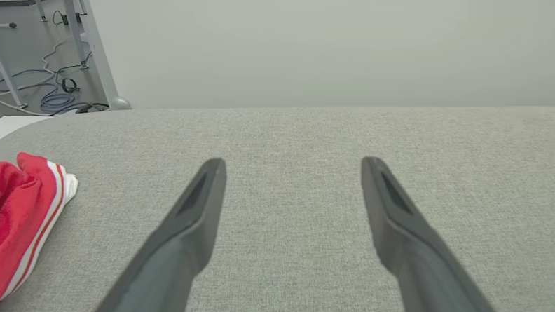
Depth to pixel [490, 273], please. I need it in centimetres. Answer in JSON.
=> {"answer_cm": 24.3}
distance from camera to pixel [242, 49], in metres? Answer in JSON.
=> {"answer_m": 0.649}
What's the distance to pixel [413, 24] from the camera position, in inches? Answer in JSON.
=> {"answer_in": 23.3}
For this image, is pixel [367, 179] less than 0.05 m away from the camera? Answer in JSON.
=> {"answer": false}
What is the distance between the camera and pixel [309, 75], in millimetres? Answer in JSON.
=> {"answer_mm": 668}
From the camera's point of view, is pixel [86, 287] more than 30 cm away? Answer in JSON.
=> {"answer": false}
